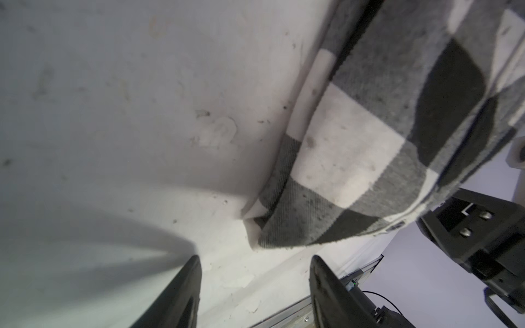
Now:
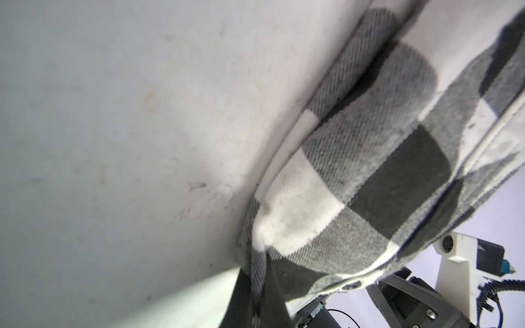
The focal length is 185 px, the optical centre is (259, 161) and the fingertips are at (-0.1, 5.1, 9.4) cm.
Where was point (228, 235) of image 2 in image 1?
[239, 172]
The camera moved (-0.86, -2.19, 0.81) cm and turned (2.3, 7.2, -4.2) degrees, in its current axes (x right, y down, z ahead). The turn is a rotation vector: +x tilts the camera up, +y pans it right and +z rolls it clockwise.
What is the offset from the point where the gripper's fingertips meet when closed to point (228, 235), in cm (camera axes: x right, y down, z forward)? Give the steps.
Same point in image 1: (239, 172)
Lens distortion: small
Without the rotation = (239, 172) rotated by (-2.3, -7.2, 4.2) degrees = (214, 177)
Parallax in y = 177 - 235 = -58 px
Pixels from centre = 177 - 161 = 16 px
Depth = (focal length · move down - pixels from centre · move ahead) / parallax = (185 · (-2.19) - 16 · 0.81) / (-58) = (-405.15 - 12.96) / (-58) = -418.11 / (-58) = 7.2 cm
Right of the camera ≈ -1.2 cm
Down from the camera ≈ 2.7 cm
From the fingertips = (right, down, depth) - fingertips = (-1.2, 2.7, 7.2) - (-0.1, 5.1, 9.4) = (-1.1, -2.4, -2.2) cm
Between the fingers? no
